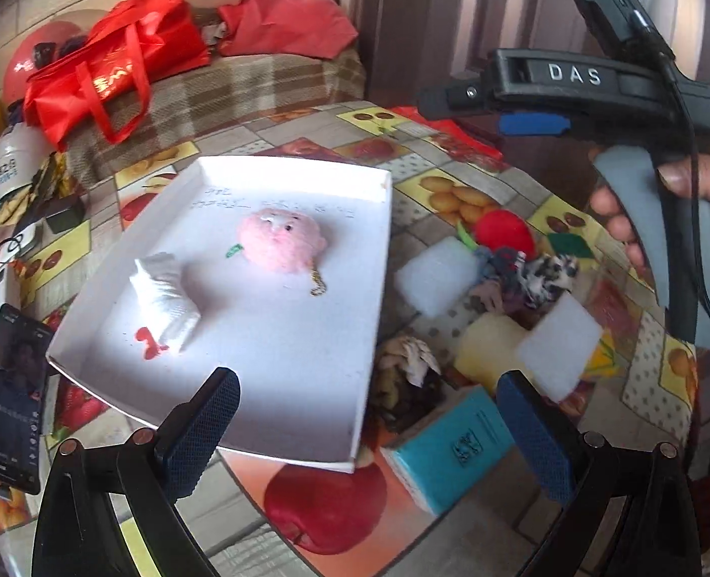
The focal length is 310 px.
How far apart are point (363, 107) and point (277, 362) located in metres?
0.58

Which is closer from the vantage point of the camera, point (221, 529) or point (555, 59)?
point (555, 59)

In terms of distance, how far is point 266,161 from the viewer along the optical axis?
0.34 m

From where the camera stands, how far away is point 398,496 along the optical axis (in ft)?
0.53

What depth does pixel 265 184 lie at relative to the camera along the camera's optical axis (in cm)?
36.1

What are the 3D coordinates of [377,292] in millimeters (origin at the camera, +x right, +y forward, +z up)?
(16, 217, -3)

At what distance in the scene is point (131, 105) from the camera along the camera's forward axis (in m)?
0.41

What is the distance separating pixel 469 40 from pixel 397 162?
539 millimetres

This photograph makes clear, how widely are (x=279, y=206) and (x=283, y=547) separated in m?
0.32

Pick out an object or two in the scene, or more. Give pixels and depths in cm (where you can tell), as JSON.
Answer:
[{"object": "red plush apple", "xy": [504, 231], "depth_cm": 24.9}, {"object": "folded white cloth", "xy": [165, 297], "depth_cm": 20.7}, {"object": "phone", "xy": [10, 396]}, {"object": "shallow white box", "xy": [321, 362], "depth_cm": 21.9}, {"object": "teal packet", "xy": [452, 453], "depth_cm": 15.2}, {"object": "yellow sponge", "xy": [492, 352], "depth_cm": 20.5}]

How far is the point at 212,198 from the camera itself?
344 mm

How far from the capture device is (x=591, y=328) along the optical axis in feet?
0.64

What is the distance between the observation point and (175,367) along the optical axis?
0.665 ft

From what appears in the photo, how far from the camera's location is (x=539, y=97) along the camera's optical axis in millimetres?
81

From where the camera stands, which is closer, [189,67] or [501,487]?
[501,487]

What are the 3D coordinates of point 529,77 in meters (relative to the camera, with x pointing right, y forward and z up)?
(0.060, 0.077, 0.073)

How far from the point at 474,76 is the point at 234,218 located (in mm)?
729

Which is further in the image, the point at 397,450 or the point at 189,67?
the point at 189,67
